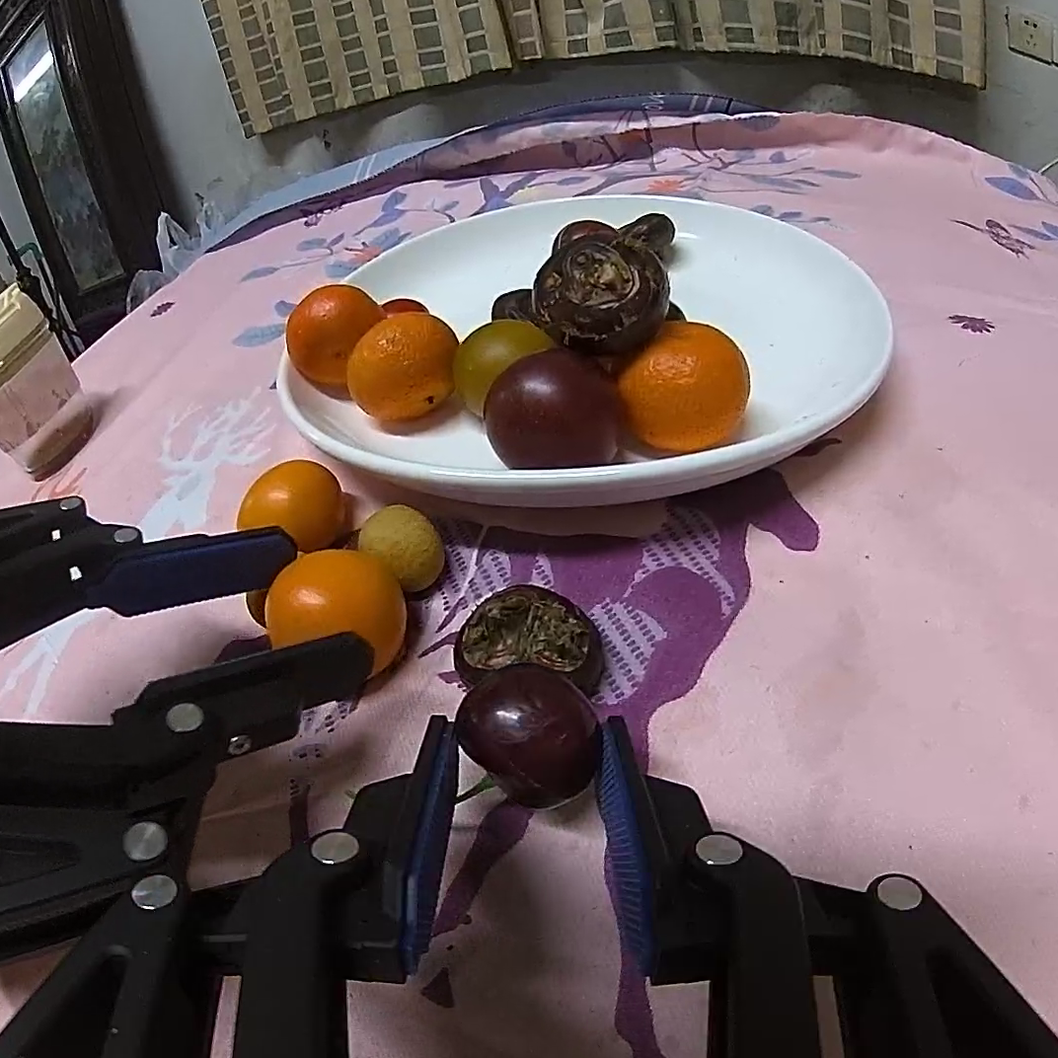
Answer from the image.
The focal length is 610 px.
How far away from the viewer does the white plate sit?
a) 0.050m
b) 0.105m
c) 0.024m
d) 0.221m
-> d
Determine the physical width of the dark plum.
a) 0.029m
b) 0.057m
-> a
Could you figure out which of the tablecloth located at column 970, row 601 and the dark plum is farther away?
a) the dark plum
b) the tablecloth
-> b
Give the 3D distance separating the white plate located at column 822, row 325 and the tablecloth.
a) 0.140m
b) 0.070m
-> a
